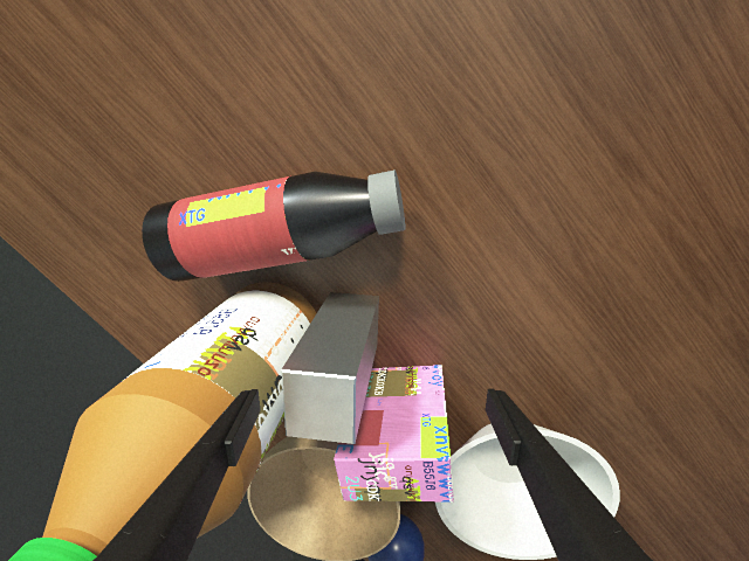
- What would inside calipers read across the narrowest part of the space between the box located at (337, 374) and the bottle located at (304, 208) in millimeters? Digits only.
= 28
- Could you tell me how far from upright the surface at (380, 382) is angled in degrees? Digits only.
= 0
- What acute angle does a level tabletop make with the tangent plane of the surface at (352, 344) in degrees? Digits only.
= 90
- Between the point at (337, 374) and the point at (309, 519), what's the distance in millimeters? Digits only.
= 185
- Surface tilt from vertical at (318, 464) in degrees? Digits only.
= 90
